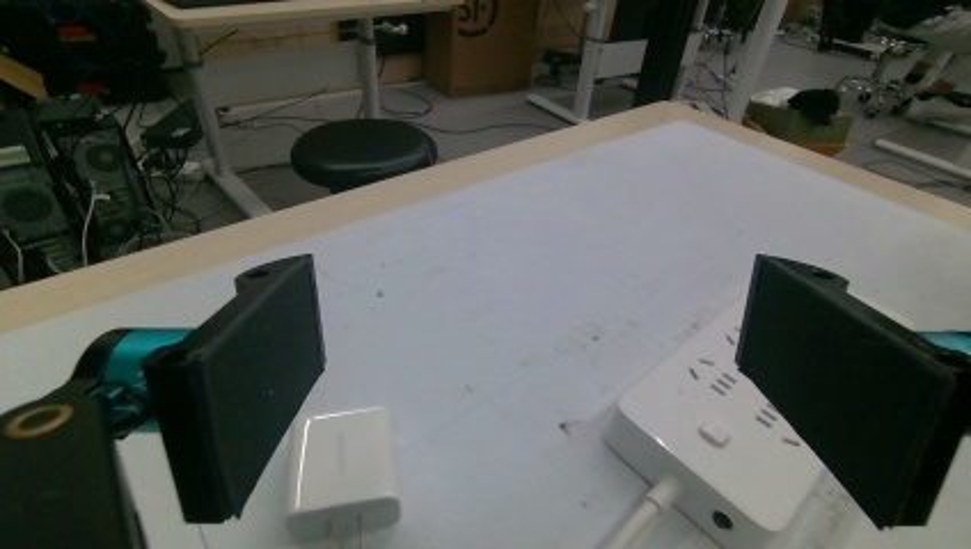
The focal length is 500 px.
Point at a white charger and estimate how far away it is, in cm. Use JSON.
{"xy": [342, 504], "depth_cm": 20.9}
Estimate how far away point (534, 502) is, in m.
0.238
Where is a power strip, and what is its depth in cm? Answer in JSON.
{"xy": [697, 428], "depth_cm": 24.2}
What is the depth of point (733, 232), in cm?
45.0
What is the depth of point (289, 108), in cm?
230.7
